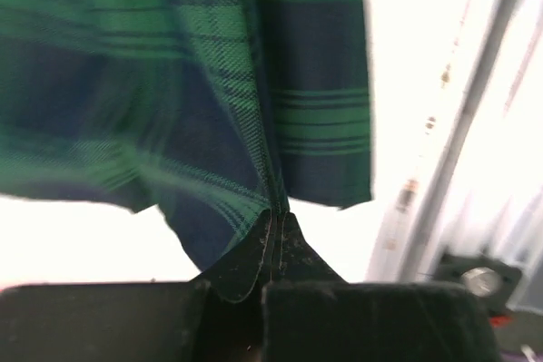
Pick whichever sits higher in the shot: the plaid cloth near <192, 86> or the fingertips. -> the plaid cloth near <192, 86>
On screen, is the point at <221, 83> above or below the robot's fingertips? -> above
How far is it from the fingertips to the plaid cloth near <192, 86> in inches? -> about 3.3 inches
